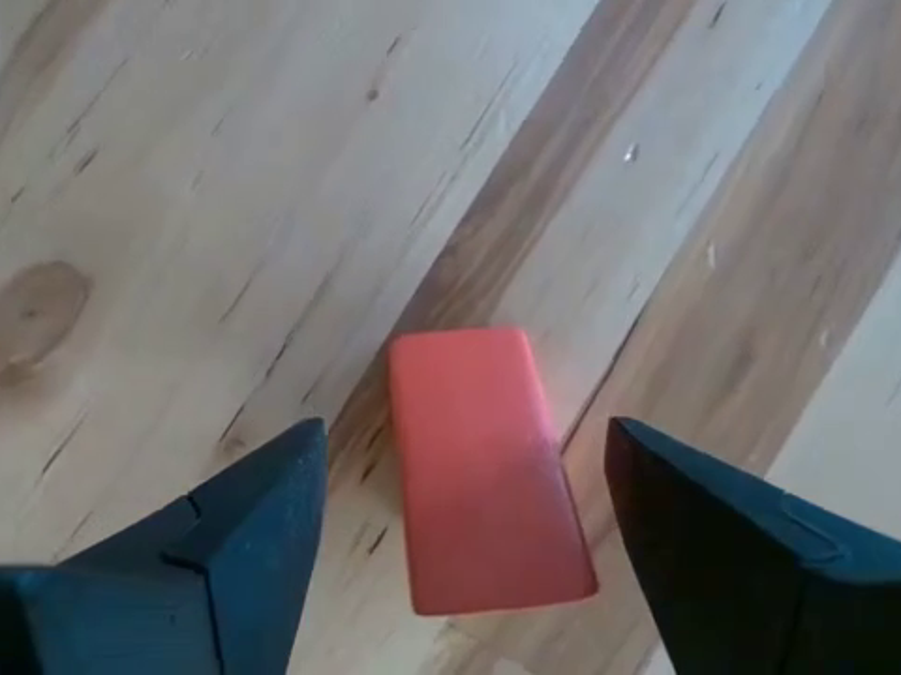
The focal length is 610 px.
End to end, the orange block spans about fifty millimetres.
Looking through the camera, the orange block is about ninety-eight millimetres away.
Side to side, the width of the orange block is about twenty-seven millimetres.
